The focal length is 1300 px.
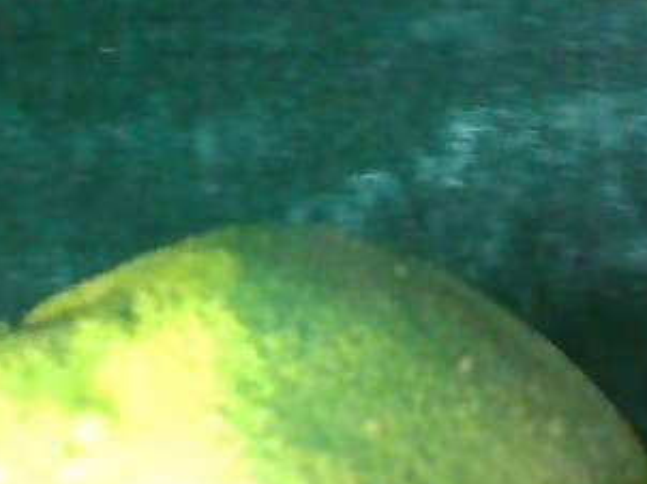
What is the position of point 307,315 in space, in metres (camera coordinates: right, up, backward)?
(-0.001, -0.005, -0.090)

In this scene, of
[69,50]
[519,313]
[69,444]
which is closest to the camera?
[69,444]

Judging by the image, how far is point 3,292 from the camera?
343 mm

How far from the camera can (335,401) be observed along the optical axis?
0.085 metres

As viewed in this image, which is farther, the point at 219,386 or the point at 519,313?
the point at 519,313

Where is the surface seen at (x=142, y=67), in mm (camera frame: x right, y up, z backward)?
(-48, 46, -341)

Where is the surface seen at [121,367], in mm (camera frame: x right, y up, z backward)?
(-13, -8, -86)

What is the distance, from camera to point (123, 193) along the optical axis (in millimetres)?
345

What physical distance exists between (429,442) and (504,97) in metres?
0.281

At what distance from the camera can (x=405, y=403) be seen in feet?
0.285

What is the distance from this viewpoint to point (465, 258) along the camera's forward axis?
0.363 meters

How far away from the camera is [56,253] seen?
34.4 centimetres

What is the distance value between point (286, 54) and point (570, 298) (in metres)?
0.105

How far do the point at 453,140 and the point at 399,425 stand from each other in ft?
0.908

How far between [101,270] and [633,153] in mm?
150

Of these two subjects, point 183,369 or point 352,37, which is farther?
point 352,37

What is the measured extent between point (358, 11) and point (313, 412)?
0.274m

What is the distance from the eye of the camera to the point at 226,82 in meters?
0.345

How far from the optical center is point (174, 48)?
0.341 m

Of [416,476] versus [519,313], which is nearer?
[416,476]

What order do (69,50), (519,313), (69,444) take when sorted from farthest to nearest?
1. (519,313)
2. (69,50)
3. (69,444)

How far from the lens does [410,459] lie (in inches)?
3.30
